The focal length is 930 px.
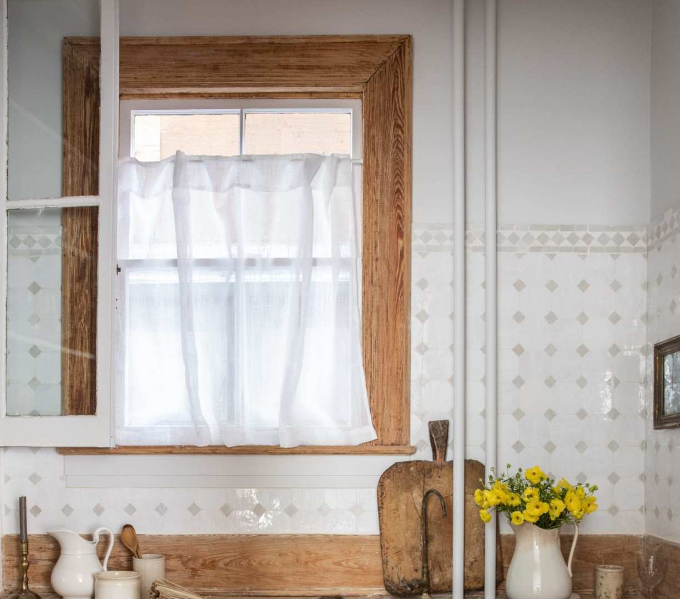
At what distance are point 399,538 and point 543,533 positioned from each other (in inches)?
19.6

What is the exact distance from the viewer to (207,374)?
9.68 feet

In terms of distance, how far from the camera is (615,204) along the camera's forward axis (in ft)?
9.96

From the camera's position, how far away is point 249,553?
2.92m

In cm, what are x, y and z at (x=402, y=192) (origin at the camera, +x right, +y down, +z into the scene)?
(20, -35, 303)

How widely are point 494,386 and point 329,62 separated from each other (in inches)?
46.5

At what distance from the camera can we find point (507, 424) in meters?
2.97

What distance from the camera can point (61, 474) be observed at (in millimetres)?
2976

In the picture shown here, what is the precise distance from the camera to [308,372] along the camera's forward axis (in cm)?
296

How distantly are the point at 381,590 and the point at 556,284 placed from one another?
1124mm

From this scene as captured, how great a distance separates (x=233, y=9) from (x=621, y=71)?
130 centimetres

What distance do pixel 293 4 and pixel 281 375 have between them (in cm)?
123

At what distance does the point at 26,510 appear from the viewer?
2.96 metres

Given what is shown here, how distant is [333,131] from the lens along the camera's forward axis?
3.13m

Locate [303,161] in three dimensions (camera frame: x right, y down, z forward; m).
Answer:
(-0.12, -0.44, 2.99)

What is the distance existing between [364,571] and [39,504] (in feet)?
3.48

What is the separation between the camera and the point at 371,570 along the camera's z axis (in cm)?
292

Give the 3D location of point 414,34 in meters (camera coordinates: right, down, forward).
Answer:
(0.25, -0.87, 3.07)
